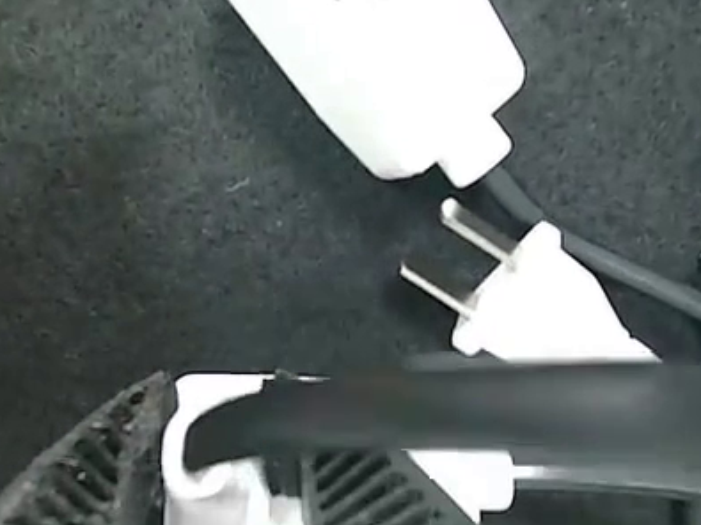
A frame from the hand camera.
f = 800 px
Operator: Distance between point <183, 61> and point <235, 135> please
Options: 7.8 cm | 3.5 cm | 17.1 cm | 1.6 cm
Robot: 1.6 cm
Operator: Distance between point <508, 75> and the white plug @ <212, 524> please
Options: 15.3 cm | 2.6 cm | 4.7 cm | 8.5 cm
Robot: 8.5 cm
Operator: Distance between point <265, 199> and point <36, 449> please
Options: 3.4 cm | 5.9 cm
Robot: 5.9 cm
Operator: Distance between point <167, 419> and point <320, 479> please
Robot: 2.9 cm
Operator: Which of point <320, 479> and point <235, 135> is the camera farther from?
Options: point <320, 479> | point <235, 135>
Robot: point <235, 135>
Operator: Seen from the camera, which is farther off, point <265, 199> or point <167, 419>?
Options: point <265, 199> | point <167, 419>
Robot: point <265, 199>
